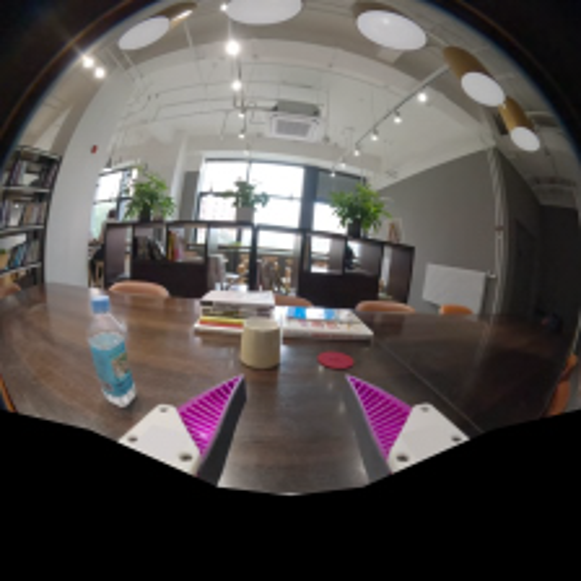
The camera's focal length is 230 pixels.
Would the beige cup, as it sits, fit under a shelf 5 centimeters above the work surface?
Nope.
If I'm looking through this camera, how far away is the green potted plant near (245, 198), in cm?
Approximately 188.1 centimeters.
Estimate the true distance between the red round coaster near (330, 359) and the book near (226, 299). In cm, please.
37.4 centimeters
